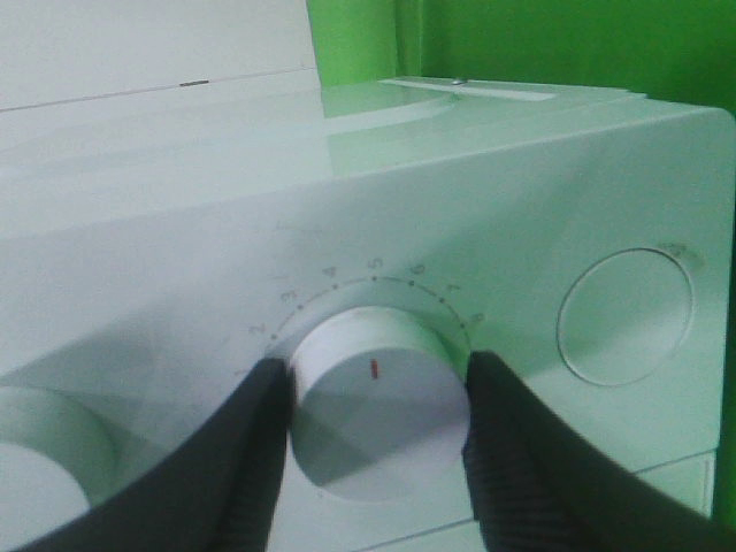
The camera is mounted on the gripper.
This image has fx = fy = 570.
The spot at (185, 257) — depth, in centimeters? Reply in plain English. In this image, the depth of the spot at (185, 257) is roughly 10.9 centimeters.
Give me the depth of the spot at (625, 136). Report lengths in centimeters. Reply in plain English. The camera sees the spot at (625, 136) at a depth of 12.1 centimeters.
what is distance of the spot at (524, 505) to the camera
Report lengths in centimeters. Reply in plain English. The camera is separated from the spot at (524, 505) by 7.7 centimeters.
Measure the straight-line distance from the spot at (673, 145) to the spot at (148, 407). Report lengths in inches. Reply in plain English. The straight-line distance between the spot at (673, 145) and the spot at (148, 407) is 4.8 inches.
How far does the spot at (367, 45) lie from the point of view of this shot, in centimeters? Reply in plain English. The spot at (367, 45) sits 51.3 centimeters from the camera.
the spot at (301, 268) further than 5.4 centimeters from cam Yes
